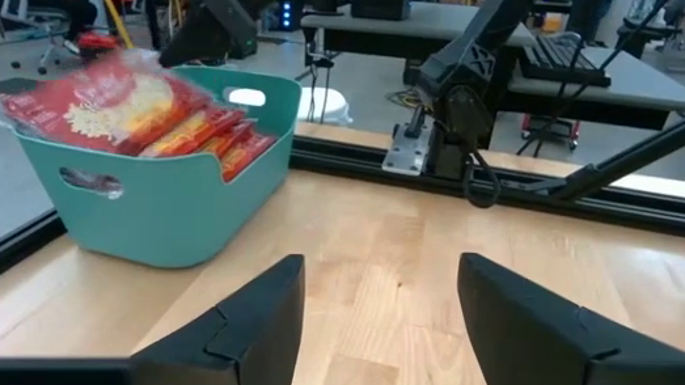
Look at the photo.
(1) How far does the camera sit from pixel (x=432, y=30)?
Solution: 82.2 centimeters
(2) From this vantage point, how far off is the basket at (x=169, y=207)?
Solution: 34.1 centimeters
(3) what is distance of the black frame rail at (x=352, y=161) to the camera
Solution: 57.3 centimeters
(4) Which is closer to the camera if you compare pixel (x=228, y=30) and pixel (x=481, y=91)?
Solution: pixel (x=228, y=30)
